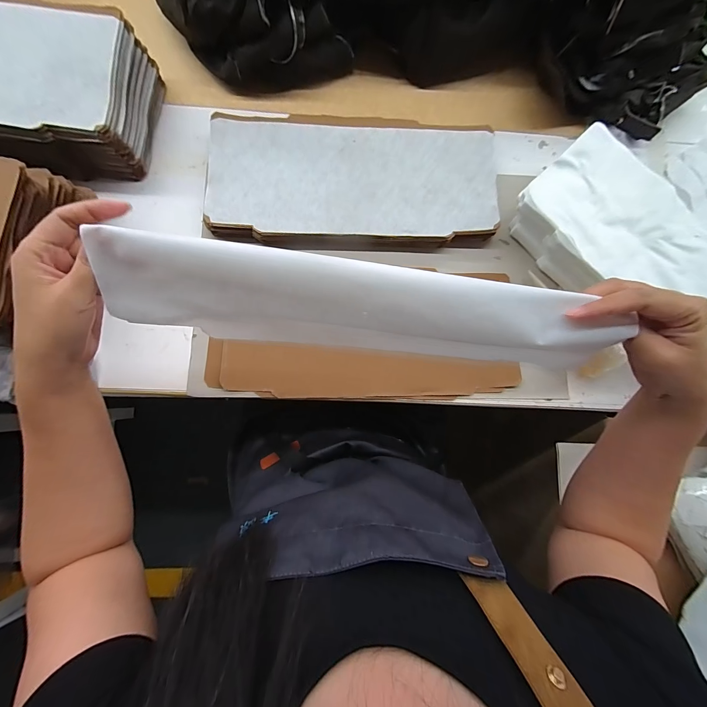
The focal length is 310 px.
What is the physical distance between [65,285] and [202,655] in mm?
267

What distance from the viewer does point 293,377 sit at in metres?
0.439

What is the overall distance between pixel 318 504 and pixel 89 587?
0.201 m

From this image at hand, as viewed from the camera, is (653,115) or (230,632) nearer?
(230,632)

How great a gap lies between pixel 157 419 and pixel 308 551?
3.499 ft

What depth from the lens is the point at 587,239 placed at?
16.25 inches

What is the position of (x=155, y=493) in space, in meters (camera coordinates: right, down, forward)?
(-0.657, 0.463, 1.038)

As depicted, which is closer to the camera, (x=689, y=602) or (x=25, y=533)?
(x=25, y=533)

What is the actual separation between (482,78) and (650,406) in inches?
22.30

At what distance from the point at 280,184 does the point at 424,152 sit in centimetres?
22.4

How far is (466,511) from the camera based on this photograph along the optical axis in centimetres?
30.6

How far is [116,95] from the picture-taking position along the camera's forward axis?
1.362 feet

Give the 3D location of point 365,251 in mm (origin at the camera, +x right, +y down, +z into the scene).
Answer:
(18, -158, 486)

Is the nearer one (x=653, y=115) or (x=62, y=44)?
(x=62, y=44)

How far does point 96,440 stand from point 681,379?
0.513 m

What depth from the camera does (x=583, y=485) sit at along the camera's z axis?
367 mm

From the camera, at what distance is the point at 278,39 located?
17.78 inches

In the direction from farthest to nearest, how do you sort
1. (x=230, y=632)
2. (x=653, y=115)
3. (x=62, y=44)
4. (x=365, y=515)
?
(x=653, y=115) > (x=62, y=44) > (x=365, y=515) > (x=230, y=632)

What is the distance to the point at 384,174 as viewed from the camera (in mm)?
470

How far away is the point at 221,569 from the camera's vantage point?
0.222m

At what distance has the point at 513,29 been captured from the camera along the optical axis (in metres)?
0.472

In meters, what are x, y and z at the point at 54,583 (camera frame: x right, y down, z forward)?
(-0.265, 0.204, 0.278)

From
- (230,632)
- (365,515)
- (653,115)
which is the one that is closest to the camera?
(230,632)
